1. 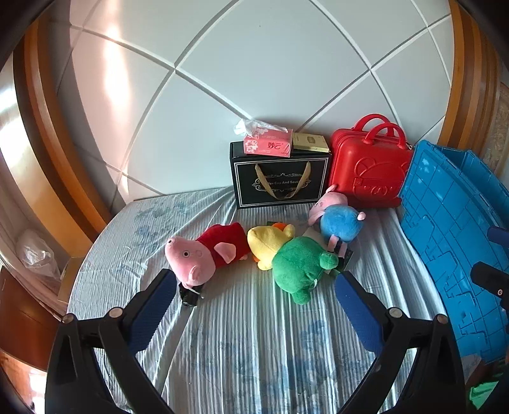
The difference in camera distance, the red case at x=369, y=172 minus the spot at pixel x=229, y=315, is 8 centimetres.
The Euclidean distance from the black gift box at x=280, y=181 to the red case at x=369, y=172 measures 26 centimetres.
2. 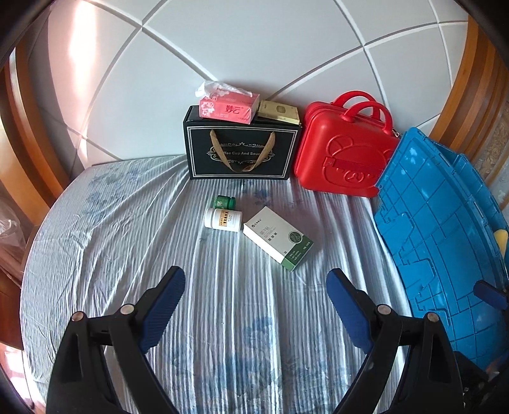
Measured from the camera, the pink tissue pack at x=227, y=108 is 37 centimetres away.
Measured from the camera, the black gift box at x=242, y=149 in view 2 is 47 centimetres away.
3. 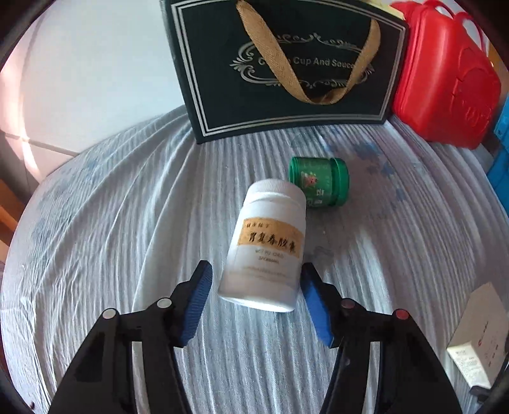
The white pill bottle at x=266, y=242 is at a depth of 9 centimetres.
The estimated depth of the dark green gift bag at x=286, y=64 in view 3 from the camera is 13 centimetres.
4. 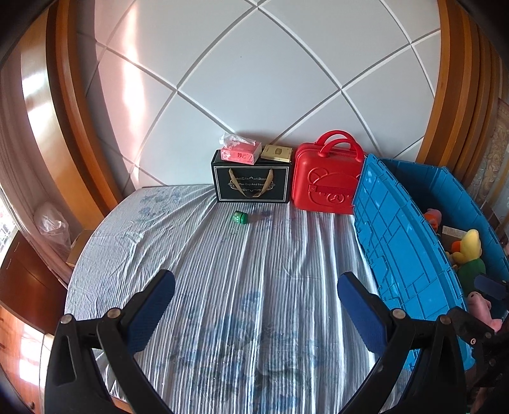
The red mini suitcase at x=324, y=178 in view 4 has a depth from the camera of 60 centimetres.
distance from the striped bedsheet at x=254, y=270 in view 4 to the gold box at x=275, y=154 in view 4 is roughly 40 centimetres
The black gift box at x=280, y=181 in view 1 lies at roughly 56 centimetres from the camera.
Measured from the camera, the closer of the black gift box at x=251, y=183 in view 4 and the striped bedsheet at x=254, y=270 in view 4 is the striped bedsheet.
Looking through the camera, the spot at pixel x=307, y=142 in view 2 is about 44 centimetres away.
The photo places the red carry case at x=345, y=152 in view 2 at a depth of 42 centimetres.
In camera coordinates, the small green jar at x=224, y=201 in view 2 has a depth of 45 centimetres.
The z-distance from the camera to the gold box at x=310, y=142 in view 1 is 52 centimetres.
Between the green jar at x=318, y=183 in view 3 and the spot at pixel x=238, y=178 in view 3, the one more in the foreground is the green jar at x=318, y=183 in view 3.
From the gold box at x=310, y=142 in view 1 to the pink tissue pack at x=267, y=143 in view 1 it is 15 centimetres.
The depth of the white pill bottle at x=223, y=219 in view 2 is 42 centimetres.
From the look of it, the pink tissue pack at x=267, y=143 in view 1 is 46 centimetres from the camera.
